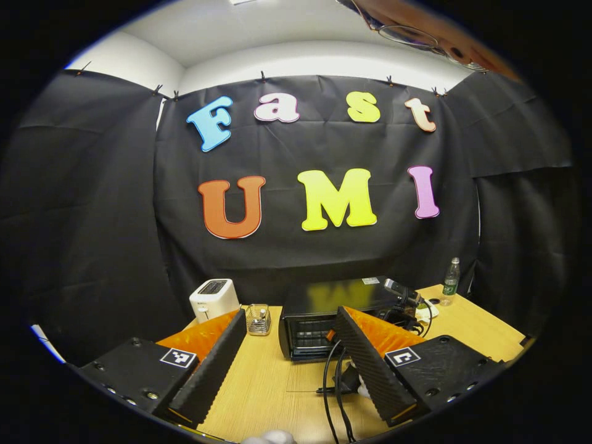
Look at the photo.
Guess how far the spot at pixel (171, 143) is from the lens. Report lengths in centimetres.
approximately 76.3 centimetres
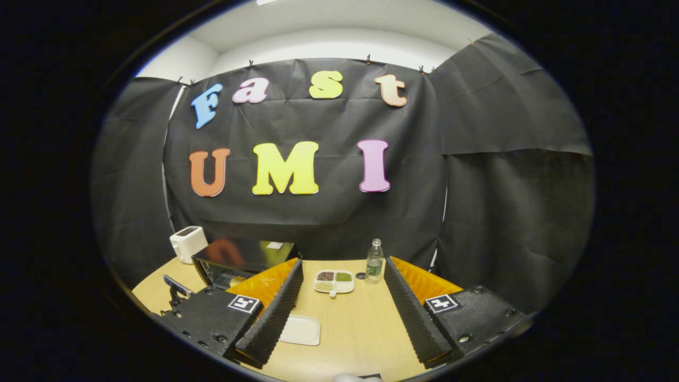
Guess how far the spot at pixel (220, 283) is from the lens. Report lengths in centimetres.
approximately 43.1 centimetres
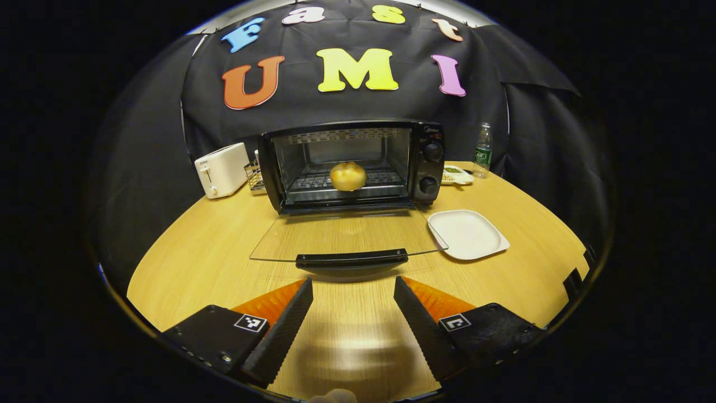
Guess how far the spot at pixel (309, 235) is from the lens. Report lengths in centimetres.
approximately 29.5 centimetres
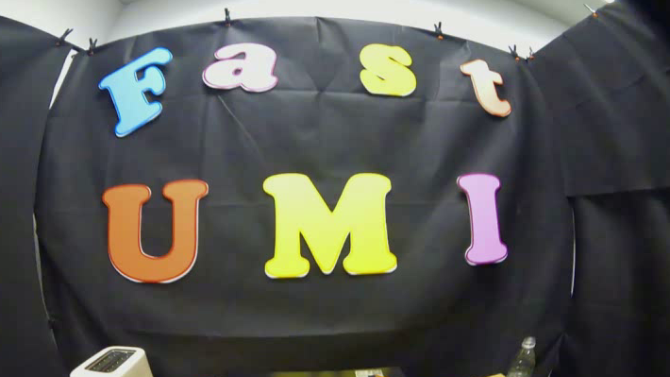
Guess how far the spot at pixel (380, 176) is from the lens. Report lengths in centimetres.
approximately 79.0 centimetres
